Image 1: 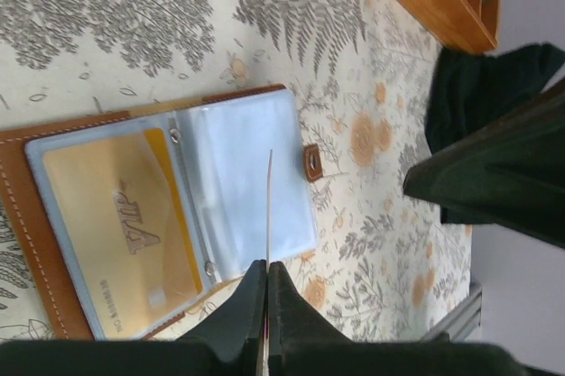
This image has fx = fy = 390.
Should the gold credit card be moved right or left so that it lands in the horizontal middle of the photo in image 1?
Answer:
right
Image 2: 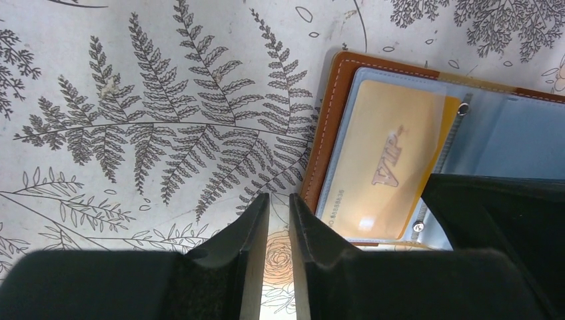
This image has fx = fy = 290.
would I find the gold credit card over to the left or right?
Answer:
right
